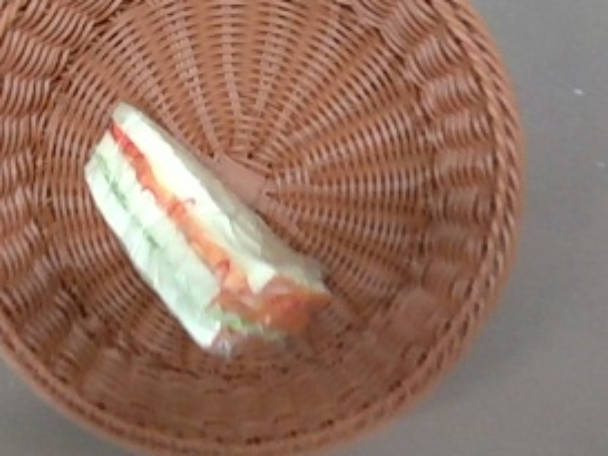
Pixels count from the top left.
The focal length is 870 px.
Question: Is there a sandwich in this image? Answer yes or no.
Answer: yes

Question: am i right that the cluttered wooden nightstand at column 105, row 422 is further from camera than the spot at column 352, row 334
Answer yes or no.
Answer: no cluttered wooden nightstand in view

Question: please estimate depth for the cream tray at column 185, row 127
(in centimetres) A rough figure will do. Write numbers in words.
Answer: not in frame

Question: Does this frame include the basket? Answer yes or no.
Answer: yes

